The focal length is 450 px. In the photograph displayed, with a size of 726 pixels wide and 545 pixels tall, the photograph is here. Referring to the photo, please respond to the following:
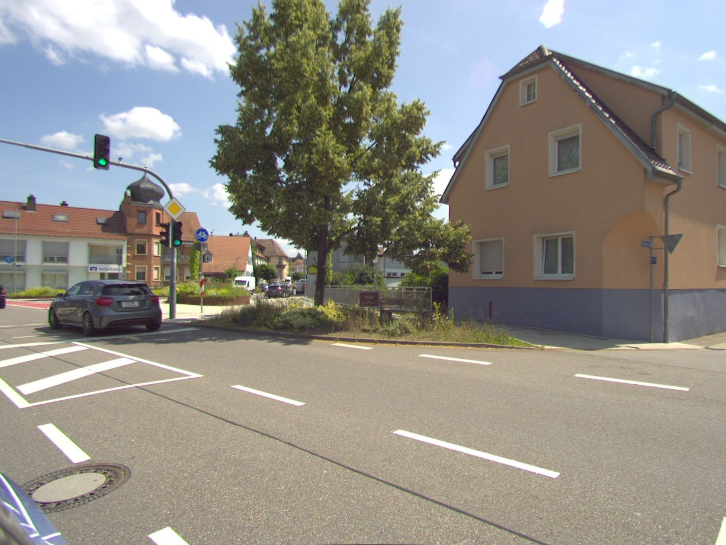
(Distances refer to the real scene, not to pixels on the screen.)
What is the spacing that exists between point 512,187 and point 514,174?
1.48ft

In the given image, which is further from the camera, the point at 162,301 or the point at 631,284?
the point at 631,284

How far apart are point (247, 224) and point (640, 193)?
12661 millimetres

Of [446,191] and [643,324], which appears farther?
[446,191]

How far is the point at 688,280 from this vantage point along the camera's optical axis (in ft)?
45.6

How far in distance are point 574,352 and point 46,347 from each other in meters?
11.6

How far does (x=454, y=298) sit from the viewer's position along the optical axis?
18053 millimetres

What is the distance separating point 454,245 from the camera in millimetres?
12966

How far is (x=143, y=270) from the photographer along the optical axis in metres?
50.9

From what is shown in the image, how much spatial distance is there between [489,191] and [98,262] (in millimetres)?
45580

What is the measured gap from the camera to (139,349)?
31.3ft

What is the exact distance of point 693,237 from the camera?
46.7 ft

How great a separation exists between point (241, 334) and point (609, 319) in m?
10.6

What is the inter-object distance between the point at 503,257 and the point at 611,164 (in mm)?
4567

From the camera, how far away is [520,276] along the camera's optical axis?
50.9ft

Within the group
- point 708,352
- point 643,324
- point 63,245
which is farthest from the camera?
point 63,245

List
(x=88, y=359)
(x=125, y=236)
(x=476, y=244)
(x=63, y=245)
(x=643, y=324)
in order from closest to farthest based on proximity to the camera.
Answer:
(x=88, y=359)
(x=643, y=324)
(x=476, y=244)
(x=63, y=245)
(x=125, y=236)

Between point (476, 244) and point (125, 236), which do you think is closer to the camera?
point (476, 244)

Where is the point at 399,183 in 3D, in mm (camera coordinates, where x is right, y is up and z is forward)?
(1115, 2593, 13516)

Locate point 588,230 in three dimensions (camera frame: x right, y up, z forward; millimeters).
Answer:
(6840, 1228, 13538)

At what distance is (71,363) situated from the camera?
7.87m

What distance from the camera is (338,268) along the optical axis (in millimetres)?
59997

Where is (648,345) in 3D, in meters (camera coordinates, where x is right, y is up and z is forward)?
(7.81, -1.94, 12.20)
